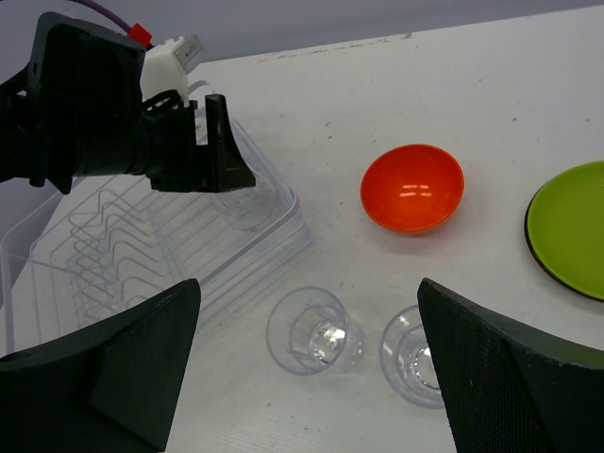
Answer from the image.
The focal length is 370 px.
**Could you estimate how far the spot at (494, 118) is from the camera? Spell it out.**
Forty-seven centimetres.

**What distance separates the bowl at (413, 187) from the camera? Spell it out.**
Forty-four centimetres.

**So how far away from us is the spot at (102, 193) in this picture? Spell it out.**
Seventy-one centimetres.

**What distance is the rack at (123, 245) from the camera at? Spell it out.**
Sixty-two centimetres.

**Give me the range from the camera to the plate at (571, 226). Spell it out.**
Thirty-seven centimetres.

